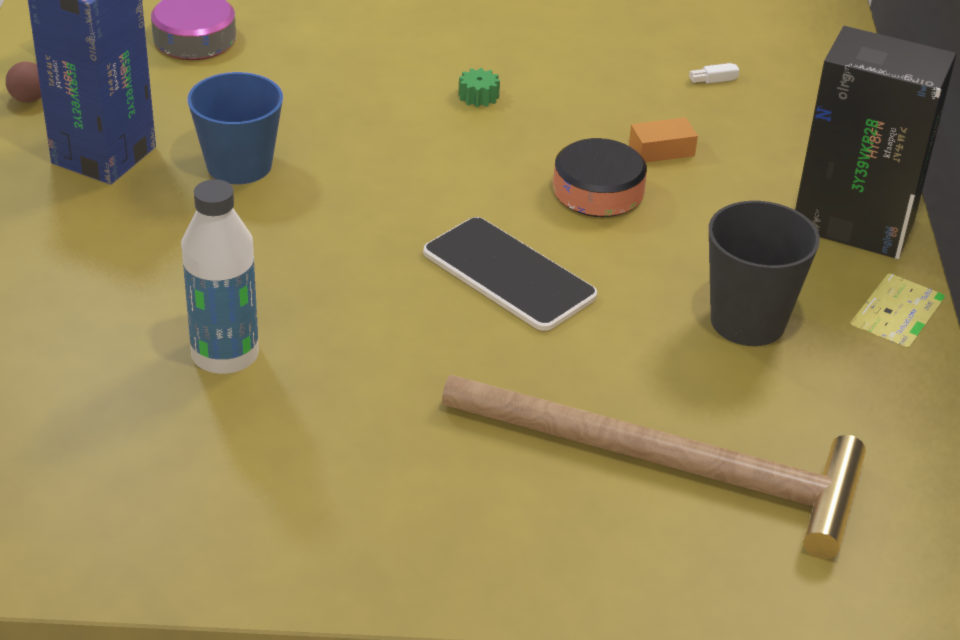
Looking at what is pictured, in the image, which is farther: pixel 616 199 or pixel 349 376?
pixel 616 199

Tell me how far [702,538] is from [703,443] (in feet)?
0.26

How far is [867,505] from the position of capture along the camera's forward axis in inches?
52.20

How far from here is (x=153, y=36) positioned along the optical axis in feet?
5.84

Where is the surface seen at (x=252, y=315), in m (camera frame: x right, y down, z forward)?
(-0.182, -0.004, 1.394)

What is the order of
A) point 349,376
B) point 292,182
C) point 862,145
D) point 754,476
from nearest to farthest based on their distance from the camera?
point 754,476
point 349,376
point 862,145
point 292,182

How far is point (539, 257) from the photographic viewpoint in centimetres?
153.1

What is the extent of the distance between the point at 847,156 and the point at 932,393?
0.23 meters

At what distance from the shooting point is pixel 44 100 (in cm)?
157.6

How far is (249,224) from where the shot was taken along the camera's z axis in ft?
5.13

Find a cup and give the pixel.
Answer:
(752, 288)

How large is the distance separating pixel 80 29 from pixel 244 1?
38.5 cm

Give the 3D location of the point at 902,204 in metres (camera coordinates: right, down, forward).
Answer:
(0.370, -0.101, 1.527)

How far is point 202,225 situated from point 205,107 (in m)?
0.31

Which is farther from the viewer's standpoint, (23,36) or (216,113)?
(23,36)

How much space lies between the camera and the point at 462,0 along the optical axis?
1.89 m

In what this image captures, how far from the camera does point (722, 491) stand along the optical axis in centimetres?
133.1

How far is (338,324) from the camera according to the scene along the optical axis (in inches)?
57.61
